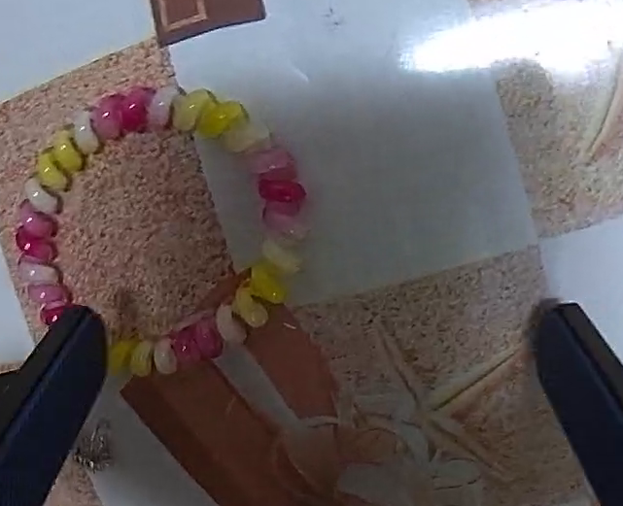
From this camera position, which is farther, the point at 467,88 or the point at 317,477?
the point at 317,477

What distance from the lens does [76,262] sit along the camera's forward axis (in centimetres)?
13.8

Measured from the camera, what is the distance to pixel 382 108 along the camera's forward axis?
4.58 inches

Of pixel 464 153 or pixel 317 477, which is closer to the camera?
pixel 464 153

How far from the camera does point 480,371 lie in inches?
4.88

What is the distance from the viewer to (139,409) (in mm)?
144

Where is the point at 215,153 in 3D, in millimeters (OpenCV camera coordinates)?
(-21, -21, 125)

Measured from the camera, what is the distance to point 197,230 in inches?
5.11

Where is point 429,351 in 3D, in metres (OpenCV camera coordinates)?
(0.025, 0.021, 0.125)

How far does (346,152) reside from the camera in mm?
120

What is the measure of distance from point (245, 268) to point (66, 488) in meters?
0.09

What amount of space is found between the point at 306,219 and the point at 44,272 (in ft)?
0.23

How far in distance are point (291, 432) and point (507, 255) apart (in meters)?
0.06

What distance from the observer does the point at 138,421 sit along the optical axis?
14.5cm

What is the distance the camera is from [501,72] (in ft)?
0.36

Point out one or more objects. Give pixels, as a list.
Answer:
- pink-and-yellow beaded bracelet (281, 190)

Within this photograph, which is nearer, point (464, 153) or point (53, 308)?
point (464, 153)
